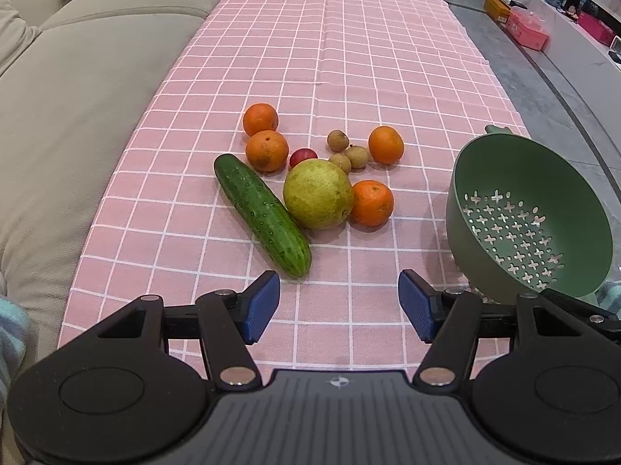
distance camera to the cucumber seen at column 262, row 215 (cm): 29.9
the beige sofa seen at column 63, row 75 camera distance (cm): 46.4
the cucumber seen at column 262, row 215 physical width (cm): 3.7
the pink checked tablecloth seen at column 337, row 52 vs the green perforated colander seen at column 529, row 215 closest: green perforated colander
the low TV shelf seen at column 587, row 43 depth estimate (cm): 137.1
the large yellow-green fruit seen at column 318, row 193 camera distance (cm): 29.3
